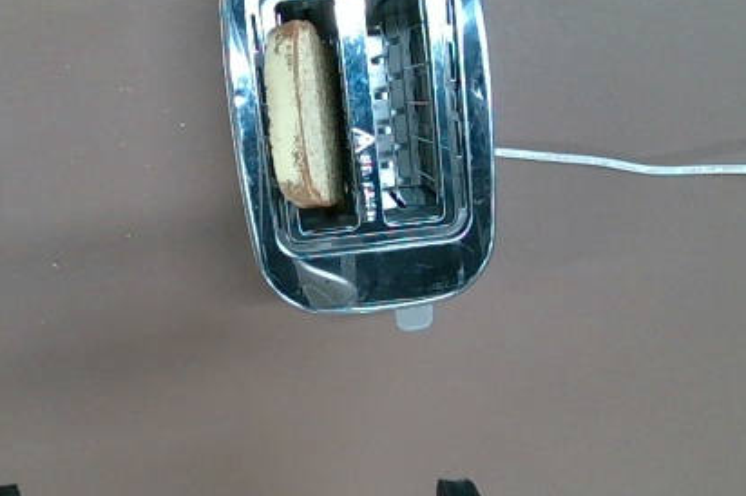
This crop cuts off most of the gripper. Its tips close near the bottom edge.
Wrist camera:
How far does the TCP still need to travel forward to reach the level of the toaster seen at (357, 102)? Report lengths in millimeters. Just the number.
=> 265
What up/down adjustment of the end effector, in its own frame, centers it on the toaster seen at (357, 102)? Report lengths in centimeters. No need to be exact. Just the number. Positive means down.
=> -11
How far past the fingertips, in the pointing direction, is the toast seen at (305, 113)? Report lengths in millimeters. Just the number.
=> 245
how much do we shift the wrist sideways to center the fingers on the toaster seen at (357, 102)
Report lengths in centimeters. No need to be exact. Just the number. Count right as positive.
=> 6
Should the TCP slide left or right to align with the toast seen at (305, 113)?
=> right
